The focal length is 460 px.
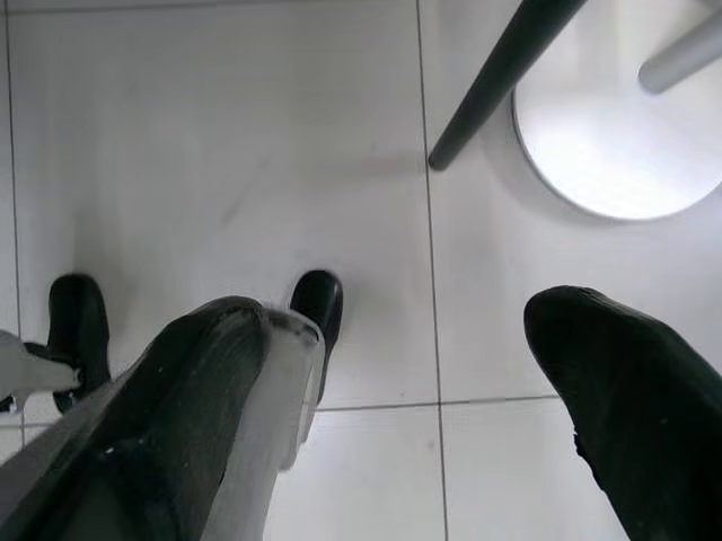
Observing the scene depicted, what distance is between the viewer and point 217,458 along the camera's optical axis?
0.076 metres

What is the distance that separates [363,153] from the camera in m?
0.604

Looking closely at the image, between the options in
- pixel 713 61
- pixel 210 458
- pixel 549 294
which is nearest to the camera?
pixel 210 458

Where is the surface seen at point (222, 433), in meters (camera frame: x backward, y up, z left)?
(-0.078, -0.029, 0.024)

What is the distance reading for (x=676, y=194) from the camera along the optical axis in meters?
0.562

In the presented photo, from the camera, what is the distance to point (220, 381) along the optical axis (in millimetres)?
76

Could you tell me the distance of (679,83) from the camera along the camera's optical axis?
21.82 inches

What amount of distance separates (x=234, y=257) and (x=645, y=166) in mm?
535

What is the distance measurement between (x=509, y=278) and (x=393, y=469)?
11.77 inches

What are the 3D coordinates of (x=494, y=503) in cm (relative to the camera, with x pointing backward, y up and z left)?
(-61.2, -31.8, -18.1)

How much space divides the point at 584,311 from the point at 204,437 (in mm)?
70

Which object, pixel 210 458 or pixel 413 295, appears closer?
pixel 210 458

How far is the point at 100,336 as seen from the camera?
600mm

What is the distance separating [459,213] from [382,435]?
31.6cm

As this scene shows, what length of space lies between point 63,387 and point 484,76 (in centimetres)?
58.4

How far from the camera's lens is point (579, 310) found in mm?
86

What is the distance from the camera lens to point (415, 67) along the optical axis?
601mm

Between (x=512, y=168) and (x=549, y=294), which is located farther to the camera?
(x=512, y=168)

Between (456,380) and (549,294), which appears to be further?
(456,380)

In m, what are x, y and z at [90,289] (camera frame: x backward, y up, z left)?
(-0.602, -0.029, 0.357)

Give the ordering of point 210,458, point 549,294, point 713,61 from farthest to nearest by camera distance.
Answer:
point 713,61 → point 549,294 → point 210,458

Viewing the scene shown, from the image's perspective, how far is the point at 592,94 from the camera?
56.0 cm

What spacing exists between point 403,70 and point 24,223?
549mm
